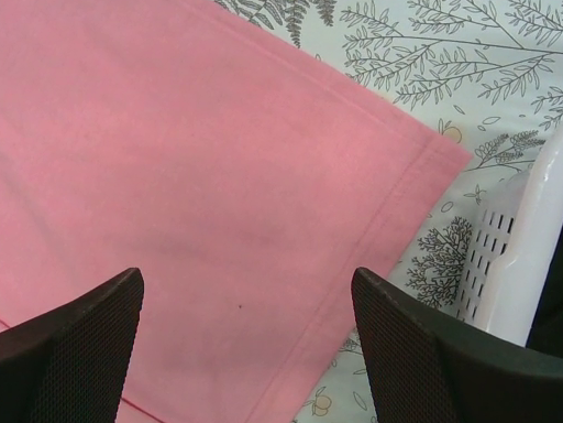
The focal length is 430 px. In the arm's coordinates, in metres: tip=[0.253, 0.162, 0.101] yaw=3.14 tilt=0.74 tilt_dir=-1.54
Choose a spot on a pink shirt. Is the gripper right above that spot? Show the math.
Pink shirt: at (117, 140)
Going straight down, the gripper lands at: (252, 235)
Error right in the picture ~ -0.073 m
Error up in the picture ~ 0.051 m
Picture right, in the arm's axes = (cos(yaw), sin(yaw)) = (cos(3.14), sin(3.14)) = (-1.000, 0.002)
Picture up, in the arm's axes = (-sin(yaw), cos(yaw)) = (-0.002, -1.000)
Move = error right * picture right + error up * picture up = -0.073 * (-1.000, 0.002) + 0.051 * (-0.002, -1.000) = (0.073, -0.051) m
New position = tip + move = (0.253, 0.162) + (0.073, -0.051) = (0.326, 0.111) m
Length of the move = sqrt(0.073**2 + (-0.051)**2) = 0.089 m
Lined up (within 0.02 m)? 0.089 >= 0.02, so no
